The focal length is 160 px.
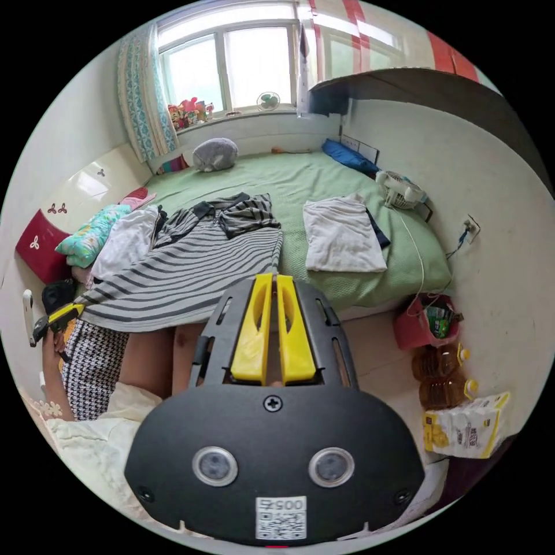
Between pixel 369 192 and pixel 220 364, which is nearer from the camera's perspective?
pixel 220 364

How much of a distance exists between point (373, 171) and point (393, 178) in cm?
45.0

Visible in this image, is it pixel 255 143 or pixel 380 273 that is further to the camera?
pixel 255 143

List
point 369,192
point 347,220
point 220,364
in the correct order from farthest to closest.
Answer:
point 369,192 > point 347,220 > point 220,364

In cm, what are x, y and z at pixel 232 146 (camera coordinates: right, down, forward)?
(-36.9, -104.4, 96.1)

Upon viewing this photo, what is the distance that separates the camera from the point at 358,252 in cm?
45.9

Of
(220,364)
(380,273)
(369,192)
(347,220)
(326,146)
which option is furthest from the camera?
(326,146)

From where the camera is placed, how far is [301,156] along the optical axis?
3.724 feet

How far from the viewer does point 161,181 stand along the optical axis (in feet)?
3.815

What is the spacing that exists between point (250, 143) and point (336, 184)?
1.103 m

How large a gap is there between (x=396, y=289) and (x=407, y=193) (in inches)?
17.53

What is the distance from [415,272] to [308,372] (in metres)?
0.589

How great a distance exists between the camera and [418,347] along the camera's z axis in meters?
0.687

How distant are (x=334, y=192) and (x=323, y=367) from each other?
0.835m

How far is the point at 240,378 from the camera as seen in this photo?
5.8cm

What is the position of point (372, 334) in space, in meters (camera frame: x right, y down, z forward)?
(0.508, 0.289, 0.776)

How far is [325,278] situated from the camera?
1.467 feet

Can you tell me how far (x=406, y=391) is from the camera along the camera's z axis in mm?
574

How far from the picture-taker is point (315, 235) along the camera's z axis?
1.663ft

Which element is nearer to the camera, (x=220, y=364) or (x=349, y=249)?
(x=220, y=364)

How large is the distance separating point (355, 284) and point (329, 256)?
4.40 inches

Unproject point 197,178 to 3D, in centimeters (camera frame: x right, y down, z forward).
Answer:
(-65.8, -82.5, 104.0)

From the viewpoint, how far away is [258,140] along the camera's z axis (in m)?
1.198
